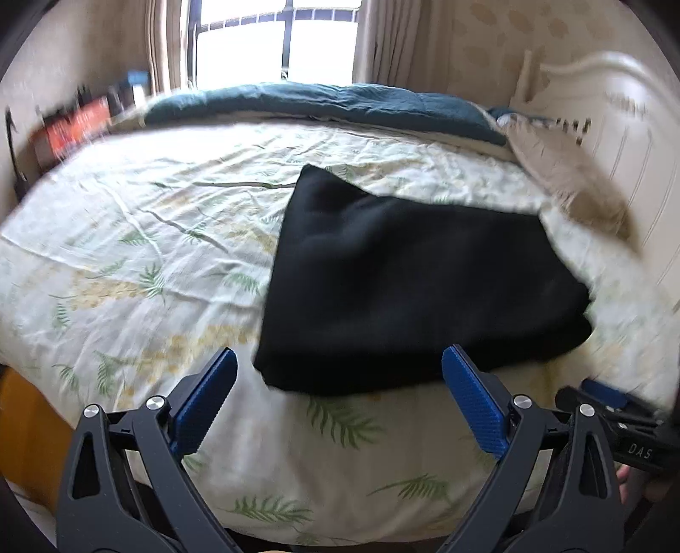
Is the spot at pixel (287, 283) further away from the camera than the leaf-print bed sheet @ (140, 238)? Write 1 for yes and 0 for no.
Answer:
0
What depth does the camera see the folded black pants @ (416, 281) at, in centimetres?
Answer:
18.9 centimetres
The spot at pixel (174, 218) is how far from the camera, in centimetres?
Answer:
28.5 centimetres
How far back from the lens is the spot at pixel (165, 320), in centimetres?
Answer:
18.6 centimetres
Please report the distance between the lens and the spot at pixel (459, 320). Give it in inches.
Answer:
6.3 inches
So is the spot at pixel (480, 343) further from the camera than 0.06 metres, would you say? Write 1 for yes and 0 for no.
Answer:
1
